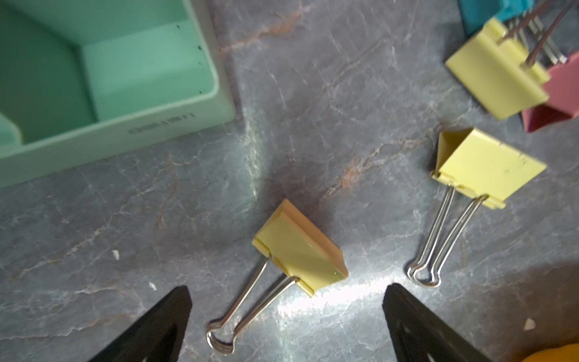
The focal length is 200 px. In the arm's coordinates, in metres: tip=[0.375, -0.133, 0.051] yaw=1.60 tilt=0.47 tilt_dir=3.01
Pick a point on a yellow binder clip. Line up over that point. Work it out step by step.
Yellow binder clip: at (290, 242)
Spot straight below the gripper: (283, 266)
Offset right in the image ≈ 0.003 m
Offset up in the image ≈ 0.016 m
Image right, in the arm's axes = (cos(yaw), sin(yaw)) = (cos(1.60), sin(1.60)) = (-0.029, 1.000)
Image up, in the arm's axes = (-sin(yaw), cos(yaw)) = (-1.000, -0.029)
Move = offset right × image right + offset up × image up = 0.003 × (-0.029, 1.000) + 0.016 × (-1.000, -0.029) = (-0.016, 0.003) m
Goal = tip + move = (0.375, -0.133) + (-0.016, 0.003) = (0.359, -0.130) m
Length of the move = √((-0.016)² + 0.003²) = 0.016 m
Already lined up (within 0.02 m)? 0.016 < 0.02, so yes
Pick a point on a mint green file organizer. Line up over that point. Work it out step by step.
Mint green file organizer: at (113, 80)
Spot straight below the gripper: (283, 266)
Offset right in the image ≈ -0.100 m
Offset up in the image ≈ 0.105 m
Image right, in the arm's axes = (cos(yaw), sin(yaw)) = (cos(1.60), sin(1.60)) = (-0.029, 1.000)
Image up, in the arm's axes = (-sin(yaw), cos(yaw)) = (-1.000, -0.029)
Move = offset right × image right + offset up × image up = -0.100 × (-0.029, 1.000) + 0.105 × (-1.000, -0.029) = (-0.102, -0.103) m
Goal = tip + move = (0.375, -0.133) + (-0.102, -0.103) = (0.273, -0.236) m
Length of the move = √((-0.102)² + (-0.103)²) = 0.145 m
Already lined up (within 0.02 m)? 0.145 ≥ 0.02, so no
